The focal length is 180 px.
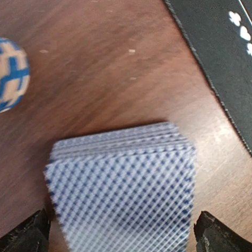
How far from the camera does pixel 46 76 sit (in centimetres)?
8.2

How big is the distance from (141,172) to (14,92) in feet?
0.225

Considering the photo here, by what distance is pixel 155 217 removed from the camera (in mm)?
79

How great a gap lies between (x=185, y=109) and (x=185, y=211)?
5.3 centimetres

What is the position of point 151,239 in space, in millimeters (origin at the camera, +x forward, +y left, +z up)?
(81, -14, -60)

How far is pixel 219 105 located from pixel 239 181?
0.186ft

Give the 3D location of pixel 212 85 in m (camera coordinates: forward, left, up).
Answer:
(0.088, -0.047, 0.022)

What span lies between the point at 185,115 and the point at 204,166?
0.034 meters

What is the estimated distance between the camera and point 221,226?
69 mm

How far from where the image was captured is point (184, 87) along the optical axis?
0.292 ft

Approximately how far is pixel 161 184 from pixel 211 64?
2.68 inches

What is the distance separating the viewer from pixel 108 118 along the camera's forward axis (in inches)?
3.48

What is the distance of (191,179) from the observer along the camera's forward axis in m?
0.077

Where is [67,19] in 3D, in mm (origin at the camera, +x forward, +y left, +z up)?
(78, 30, 55)

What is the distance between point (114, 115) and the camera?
89mm

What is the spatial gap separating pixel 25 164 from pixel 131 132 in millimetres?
62

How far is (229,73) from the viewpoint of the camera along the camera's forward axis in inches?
3.46

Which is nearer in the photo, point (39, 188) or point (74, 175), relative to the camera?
point (74, 175)

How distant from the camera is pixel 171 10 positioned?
0.080m
